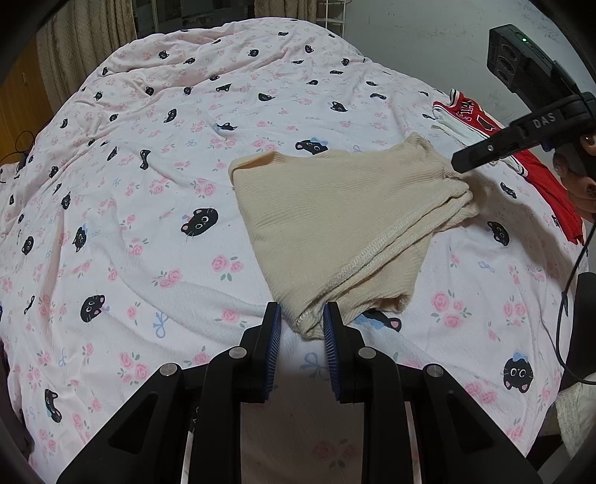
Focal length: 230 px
Is distance camera to the point at <197, 145> smaller than 50 cm?
Yes

Estimate, in the real 3D scene, the distance from the point at <251, 174> to the point at <178, 376>. I need it in cm. Reply in plain English.
The vector from the point at <251, 174> to the point at <178, 376> has a length of 15.0 cm.

Compute the depth of the point at <296, 267> in camera coordinates. I need it in cm. Reply in plain English.
The z-distance from the camera to the point at <296, 267> is 12.9 cm.

